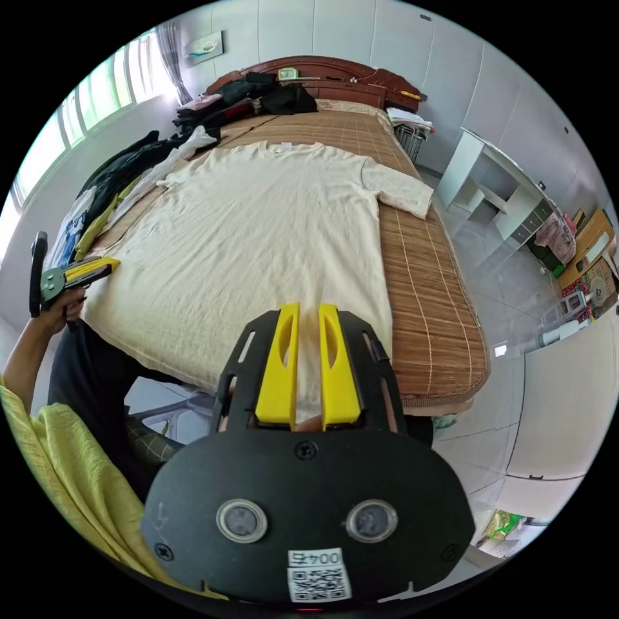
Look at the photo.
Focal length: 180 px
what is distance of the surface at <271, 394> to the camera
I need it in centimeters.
Approx. 6.5 centimeters.
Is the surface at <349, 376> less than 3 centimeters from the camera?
No.
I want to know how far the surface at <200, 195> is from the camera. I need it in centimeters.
Approx. 35.2 centimeters.
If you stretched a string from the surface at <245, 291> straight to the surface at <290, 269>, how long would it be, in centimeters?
Approx. 7.0 centimeters.
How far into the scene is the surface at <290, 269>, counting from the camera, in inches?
Approx. 9.8 inches.
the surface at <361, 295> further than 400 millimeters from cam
No.
